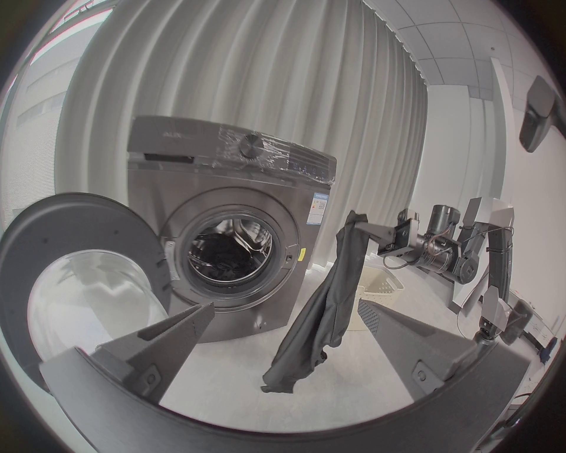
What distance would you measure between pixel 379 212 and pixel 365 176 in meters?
0.545

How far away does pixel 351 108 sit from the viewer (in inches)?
33.81

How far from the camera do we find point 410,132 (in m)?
1.331

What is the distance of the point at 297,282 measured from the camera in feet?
1.993

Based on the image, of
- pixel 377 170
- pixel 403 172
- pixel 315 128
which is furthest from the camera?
pixel 403 172

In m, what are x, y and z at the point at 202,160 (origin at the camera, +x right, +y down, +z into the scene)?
(-0.180, -0.147, 0.303)

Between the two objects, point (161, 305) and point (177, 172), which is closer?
point (161, 305)

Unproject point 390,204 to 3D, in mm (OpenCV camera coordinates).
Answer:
(1272, -254, 1576)

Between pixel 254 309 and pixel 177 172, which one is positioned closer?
pixel 177 172

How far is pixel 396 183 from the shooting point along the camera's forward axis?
1487 mm

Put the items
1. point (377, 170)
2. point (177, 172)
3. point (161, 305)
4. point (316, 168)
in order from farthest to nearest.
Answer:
1. point (377, 170)
2. point (316, 168)
3. point (177, 172)
4. point (161, 305)

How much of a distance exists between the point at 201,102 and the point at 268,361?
3.980 feet

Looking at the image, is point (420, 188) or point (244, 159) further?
point (420, 188)

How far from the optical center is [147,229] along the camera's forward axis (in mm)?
255

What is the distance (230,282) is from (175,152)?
1.549 feet

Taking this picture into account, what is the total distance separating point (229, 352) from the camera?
1.747 ft

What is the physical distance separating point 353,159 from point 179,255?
4.037 feet

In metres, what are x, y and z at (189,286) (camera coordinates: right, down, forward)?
(-0.293, 0.190, 0.416)

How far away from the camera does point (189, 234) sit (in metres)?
0.363

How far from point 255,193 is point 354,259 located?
0.287 metres

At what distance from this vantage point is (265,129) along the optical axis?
73.9 centimetres

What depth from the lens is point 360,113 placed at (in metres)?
0.918

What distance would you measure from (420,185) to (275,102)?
233.6 centimetres
